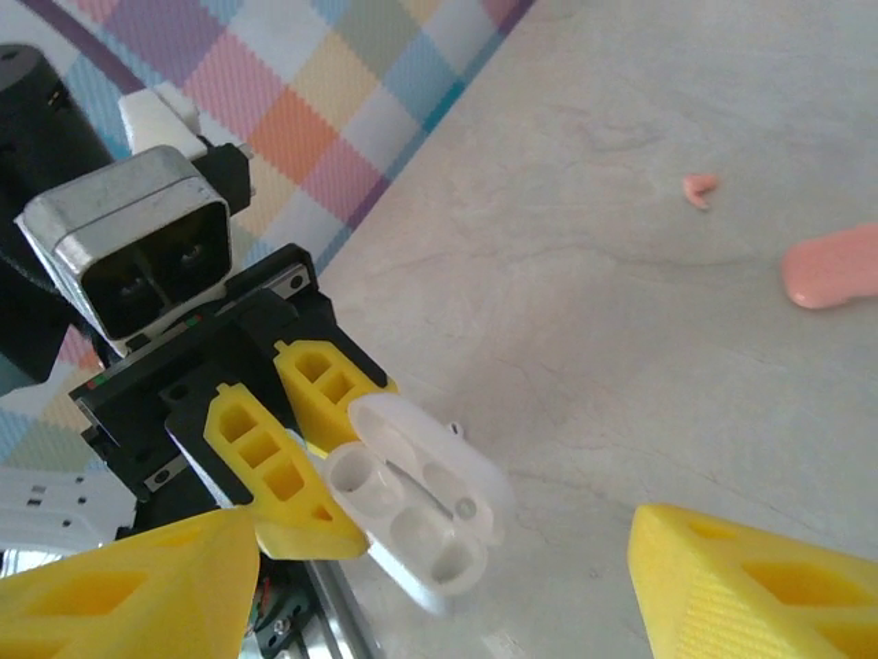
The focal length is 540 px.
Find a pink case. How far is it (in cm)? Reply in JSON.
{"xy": [833, 265], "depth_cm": 31.3}
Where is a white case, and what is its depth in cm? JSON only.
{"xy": [419, 510], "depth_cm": 15.6}
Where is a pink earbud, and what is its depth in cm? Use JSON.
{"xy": [700, 187], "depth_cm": 40.9}
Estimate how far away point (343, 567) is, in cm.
46.6
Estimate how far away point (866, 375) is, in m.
0.295
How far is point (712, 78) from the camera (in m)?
0.457
